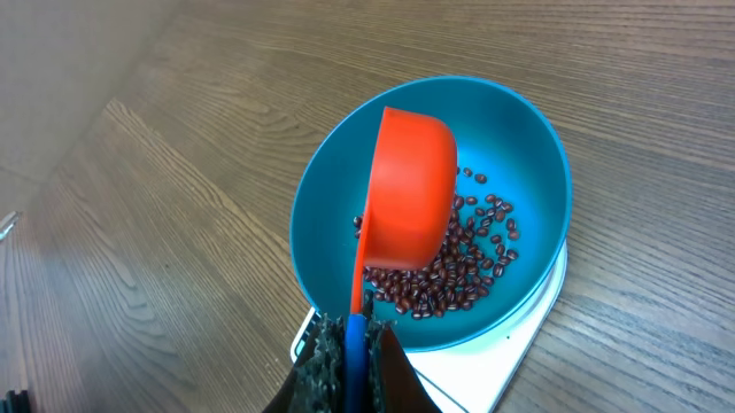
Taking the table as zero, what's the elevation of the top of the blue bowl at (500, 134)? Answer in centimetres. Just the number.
10.4
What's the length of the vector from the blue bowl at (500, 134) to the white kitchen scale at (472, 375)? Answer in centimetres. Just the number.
15.6
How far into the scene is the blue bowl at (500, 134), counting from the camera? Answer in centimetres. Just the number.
24.2
